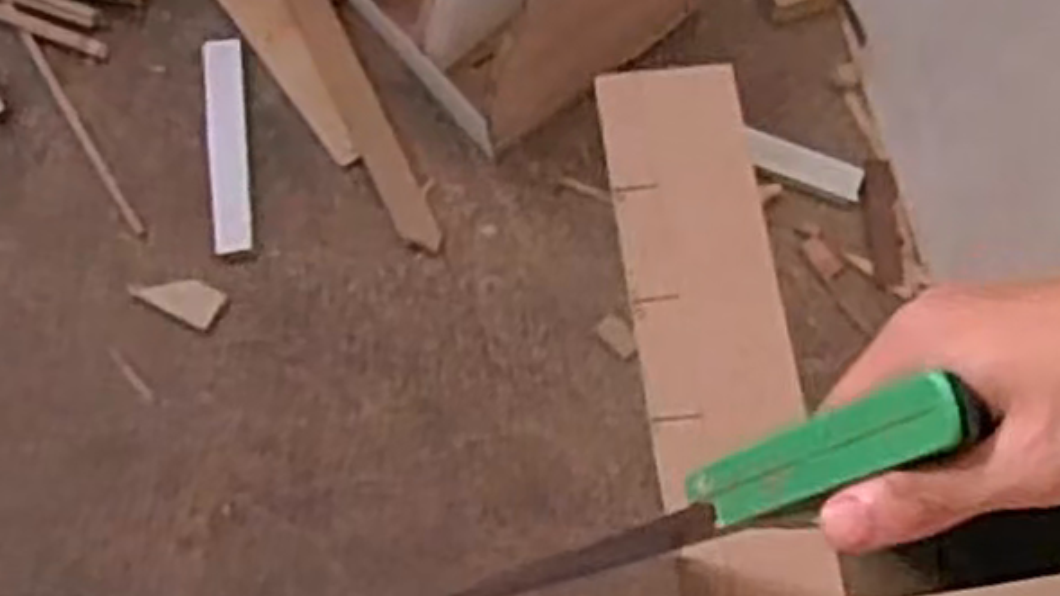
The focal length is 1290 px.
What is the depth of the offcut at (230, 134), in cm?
151.5
